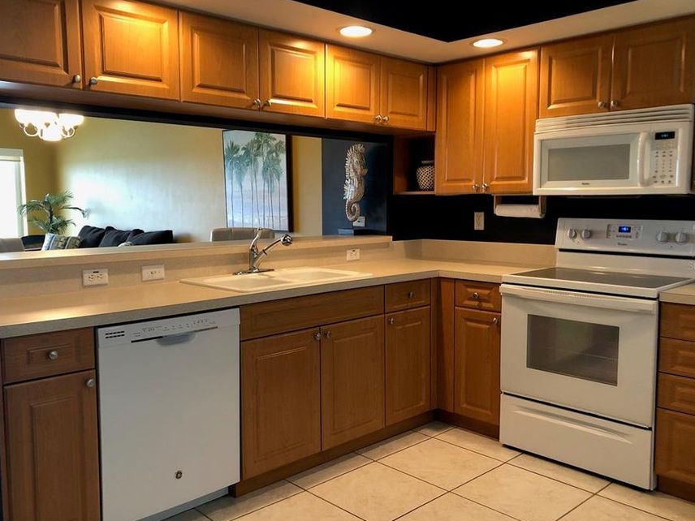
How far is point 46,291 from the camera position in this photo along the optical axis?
8.22 ft

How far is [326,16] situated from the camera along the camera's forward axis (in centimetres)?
278

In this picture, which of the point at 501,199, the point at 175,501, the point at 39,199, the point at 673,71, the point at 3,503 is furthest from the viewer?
the point at 39,199

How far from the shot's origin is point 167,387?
7.47 ft

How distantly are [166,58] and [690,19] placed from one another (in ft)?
7.61

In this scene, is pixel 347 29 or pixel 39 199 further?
pixel 39 199

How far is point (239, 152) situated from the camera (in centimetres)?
541

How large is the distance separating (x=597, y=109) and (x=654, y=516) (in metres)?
1.89

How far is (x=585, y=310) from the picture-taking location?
278 cm

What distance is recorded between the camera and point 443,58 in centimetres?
360

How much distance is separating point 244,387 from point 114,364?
59 cm

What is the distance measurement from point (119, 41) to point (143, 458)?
5.29 ft

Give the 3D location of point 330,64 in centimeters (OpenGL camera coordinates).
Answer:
(-9, 102, -316)

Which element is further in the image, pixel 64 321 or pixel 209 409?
pixel 209 409

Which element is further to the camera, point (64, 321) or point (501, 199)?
point (501, 199)

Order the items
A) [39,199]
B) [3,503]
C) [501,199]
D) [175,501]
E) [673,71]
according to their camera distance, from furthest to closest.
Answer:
[39,199] → [501,199] → [673,71] → [175,501] → [3,503]

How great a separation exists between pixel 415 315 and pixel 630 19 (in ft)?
5.81

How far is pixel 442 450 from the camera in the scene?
3.14 meters

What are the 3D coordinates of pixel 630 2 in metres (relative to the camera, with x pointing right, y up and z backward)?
(1.22, 1.12, -2.63)

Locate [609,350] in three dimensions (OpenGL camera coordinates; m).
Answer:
(1.19, -0.41, -2.76)

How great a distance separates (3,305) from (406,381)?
197 cm

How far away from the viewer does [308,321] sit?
2.75 meters

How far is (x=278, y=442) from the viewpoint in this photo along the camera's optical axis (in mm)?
2681
